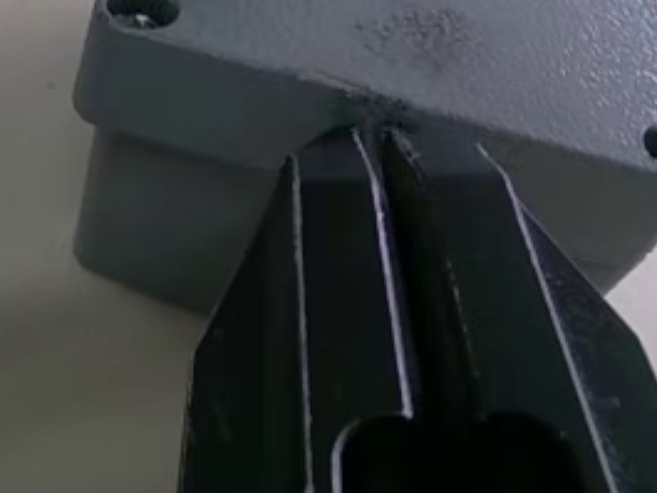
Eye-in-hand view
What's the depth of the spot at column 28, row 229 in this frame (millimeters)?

From the viewpoint of this photo, the spot at column 28, row 229 is 138 mm away.

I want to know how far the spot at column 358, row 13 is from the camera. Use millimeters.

Relative to the camera, the spot at column 358, row 13 sits at a depth of 105 mm.

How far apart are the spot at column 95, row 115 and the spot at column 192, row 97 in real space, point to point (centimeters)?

Straight-line distance, the spot at column 95, row 115 to the spot at column 192, row 97: 1.2 cm.

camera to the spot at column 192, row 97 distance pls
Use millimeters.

The spot at column 192, row 97 is at a depth of 101 mm.

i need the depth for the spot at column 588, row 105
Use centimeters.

The spot at column 588, row 105 lies at roughly 10.7 cm from the camera.

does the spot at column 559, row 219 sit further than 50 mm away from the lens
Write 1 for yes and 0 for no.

1

